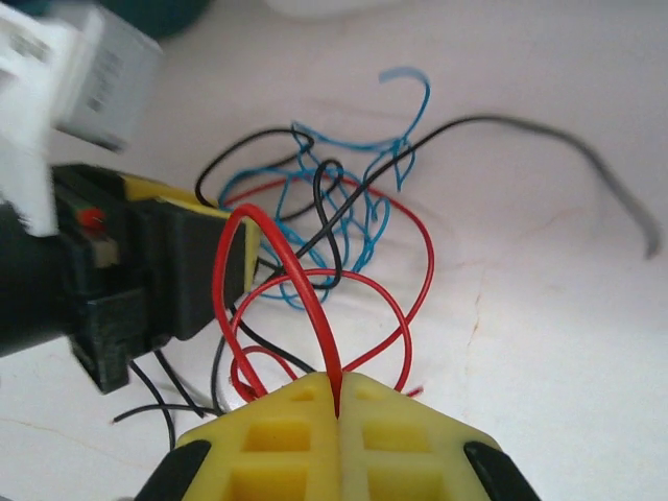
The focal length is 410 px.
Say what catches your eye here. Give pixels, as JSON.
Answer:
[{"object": "thin red wire", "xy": [303, 292]}]

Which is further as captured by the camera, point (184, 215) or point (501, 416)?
point (501, 416)

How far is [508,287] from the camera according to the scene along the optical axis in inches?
8.63

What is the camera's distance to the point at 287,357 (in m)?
0.241

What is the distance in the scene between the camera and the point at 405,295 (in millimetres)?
231

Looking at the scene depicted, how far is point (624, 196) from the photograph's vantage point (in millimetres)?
209

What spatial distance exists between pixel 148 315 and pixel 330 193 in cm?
12.4

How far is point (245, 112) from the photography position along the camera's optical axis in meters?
0.257

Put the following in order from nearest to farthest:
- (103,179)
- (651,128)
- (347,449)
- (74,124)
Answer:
1. (347,449)
2. (74,124)
3. (103,179)
4. (651,128)

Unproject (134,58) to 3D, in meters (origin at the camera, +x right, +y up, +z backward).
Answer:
(-0.066, 0.064, -0.135)

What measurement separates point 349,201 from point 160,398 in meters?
0.169

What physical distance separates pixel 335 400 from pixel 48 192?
0.117 meters

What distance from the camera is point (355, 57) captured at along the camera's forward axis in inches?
9.57

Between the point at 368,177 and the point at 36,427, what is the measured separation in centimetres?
28.2

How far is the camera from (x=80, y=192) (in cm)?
15.3

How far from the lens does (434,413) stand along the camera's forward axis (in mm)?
73

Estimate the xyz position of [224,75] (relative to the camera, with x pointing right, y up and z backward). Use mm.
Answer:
(-69, 112, -261)

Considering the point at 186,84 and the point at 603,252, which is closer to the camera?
the point at 603,252
